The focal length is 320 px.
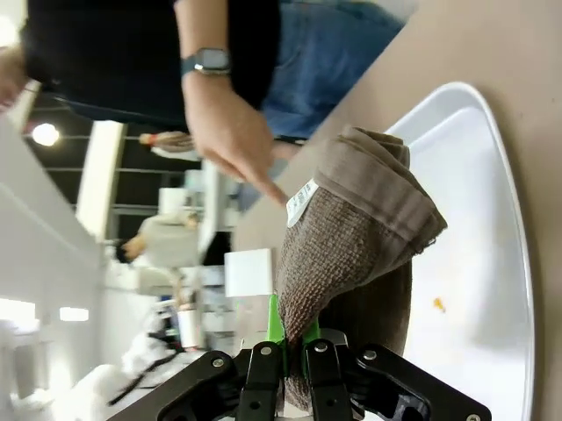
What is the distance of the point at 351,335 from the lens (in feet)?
0.44

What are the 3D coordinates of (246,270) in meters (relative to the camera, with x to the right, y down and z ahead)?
(-0.070, 0.124, 0.786)

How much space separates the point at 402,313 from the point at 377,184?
6.3 cm

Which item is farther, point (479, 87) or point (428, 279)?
point (428, 279)

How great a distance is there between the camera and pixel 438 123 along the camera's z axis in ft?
0.90

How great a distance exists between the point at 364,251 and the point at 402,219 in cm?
1.8

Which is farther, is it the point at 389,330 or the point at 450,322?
the point at 450,322

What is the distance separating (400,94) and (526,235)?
0.24 m

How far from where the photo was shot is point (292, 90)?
610 mm

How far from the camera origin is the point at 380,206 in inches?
4.33

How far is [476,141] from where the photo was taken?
0.782ft

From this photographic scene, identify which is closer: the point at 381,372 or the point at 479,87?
the point at 381,372

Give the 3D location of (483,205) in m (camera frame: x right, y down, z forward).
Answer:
(0.179, -0.013, 0.234)

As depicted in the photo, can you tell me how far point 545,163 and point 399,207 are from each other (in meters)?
0.16

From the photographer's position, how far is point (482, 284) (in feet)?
0.76

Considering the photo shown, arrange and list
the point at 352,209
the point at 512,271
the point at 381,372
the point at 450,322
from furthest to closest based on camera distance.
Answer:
the point at 450,322
the point at 512,271
the point at 352,209
the point at 381,372

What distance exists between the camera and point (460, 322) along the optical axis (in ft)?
0.83

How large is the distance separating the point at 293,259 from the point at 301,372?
42mm

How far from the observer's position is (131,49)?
1.501 feet

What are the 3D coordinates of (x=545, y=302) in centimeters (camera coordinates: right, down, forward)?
(19.2, 5.8, 16.2)

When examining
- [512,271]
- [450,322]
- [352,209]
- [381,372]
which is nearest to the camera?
[381,372]

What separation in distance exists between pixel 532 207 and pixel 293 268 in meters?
0.19

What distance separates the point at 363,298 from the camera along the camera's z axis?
0.439 feet
